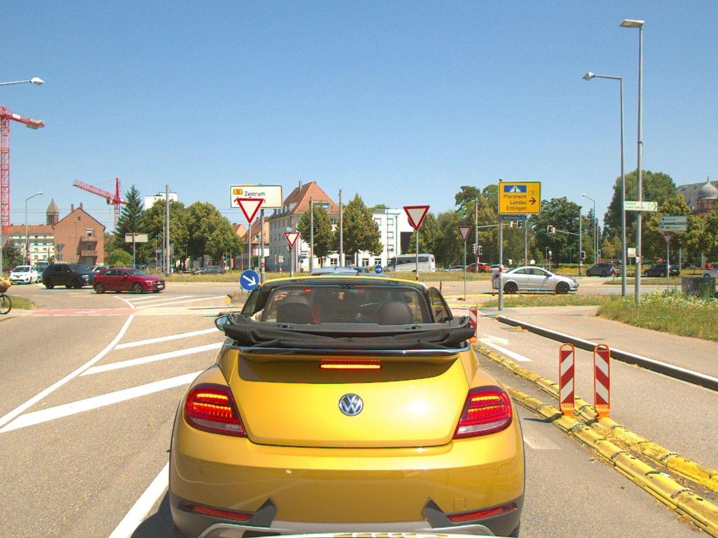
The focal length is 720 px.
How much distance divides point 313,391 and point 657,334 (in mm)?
13545

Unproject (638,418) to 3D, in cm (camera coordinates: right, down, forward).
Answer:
(291, 148, 758)

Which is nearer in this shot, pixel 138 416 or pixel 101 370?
pixel 138 416

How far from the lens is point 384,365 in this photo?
3.49 m

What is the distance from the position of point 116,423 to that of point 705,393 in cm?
702

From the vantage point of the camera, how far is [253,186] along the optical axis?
25391mm

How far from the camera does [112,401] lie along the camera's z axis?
27.1 feet

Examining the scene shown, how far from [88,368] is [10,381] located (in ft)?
4.32

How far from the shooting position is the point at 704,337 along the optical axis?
1421cm

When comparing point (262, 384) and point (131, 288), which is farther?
point (131, 288)

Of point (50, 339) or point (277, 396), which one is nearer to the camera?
point (277, 396)

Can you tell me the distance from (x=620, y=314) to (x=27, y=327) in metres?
16.2

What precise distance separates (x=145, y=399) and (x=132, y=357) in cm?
435

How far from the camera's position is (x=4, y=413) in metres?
7.82

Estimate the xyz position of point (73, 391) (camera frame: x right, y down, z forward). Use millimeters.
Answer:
(-3636, 1486, 9202)

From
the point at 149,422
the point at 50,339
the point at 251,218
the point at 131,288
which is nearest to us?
the point at 149,422

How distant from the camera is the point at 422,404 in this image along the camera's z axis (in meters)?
3.31

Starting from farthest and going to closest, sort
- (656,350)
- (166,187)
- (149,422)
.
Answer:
1. (166,187)
2. (656,350)
3. (149,422)

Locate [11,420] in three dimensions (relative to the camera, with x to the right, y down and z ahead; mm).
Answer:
(-3531, 1472, 7349)

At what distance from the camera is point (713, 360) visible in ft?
36.7

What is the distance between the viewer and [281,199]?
83.9ft

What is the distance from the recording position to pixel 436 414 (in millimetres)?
3343

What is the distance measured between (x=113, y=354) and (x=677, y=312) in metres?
12.9
